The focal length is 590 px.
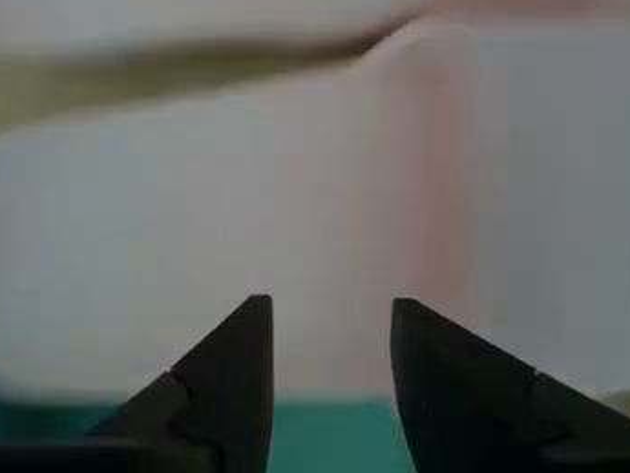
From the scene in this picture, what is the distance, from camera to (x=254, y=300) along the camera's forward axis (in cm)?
10.2

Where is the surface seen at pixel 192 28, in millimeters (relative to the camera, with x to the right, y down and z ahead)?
(-39, -66, 185)

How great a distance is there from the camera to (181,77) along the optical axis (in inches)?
7.91

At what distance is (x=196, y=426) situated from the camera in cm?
6.1

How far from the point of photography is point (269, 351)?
0.087 meters

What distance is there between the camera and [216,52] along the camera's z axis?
0.193 meters

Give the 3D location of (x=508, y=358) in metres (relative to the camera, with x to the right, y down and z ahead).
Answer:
(0.025, 0.016, 0.080)

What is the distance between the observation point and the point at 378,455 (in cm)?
17.4

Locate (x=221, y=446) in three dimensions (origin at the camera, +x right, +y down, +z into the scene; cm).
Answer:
(-1.0, 2.1, 6.0)

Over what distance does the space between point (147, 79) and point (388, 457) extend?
0.147 m

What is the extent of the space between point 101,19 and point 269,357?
146 mm

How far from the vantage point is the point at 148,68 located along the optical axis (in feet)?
0.667

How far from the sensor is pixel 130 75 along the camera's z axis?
20.6 centimetres

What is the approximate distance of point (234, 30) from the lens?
7.26 inches

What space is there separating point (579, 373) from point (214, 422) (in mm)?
106

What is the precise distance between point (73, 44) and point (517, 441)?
17.9cm
